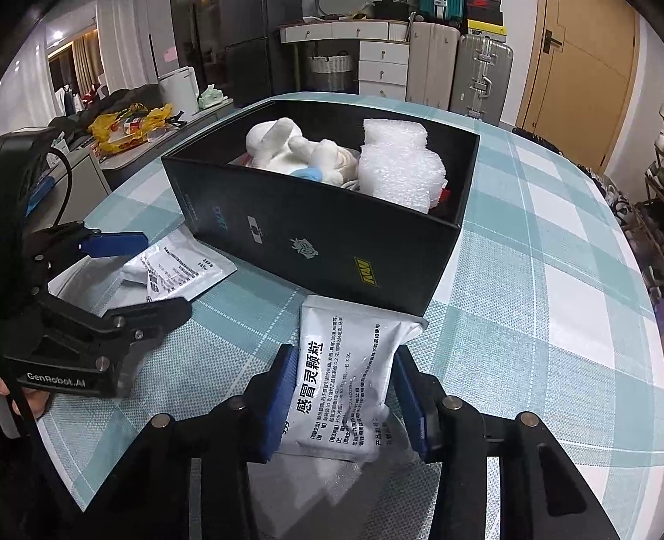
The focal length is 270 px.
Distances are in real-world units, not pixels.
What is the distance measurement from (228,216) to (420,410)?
0.448 feet

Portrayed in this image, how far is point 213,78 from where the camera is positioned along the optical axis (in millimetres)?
2056

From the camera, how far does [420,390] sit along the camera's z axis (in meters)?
0.081

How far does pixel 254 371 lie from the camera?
12.5 cm

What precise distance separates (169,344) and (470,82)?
6.170 ft

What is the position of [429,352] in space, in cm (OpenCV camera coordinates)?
(5.1, 4.3, 12.9)

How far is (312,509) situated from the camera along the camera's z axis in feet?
0.264

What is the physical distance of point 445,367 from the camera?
0.123m

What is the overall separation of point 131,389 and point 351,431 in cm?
12.9

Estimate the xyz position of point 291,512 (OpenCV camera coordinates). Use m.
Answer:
(-0.019, 0.103, 0.079)

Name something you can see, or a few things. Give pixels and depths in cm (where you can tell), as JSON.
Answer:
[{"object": "wooden door", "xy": [580, 63]}, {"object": "teal-and-white checked tablecloth", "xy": [549, 290], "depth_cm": 15.0}]

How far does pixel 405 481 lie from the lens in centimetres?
8.7

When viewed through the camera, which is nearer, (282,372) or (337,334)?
(282,372)

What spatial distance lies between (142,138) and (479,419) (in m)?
1.091

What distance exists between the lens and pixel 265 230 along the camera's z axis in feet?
0.447

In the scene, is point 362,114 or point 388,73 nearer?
point 362,114

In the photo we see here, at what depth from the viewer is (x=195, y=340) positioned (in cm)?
13.7

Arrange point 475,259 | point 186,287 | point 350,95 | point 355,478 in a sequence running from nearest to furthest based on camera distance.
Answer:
point 355,478
point 186,287
point 475,259
point 350,95
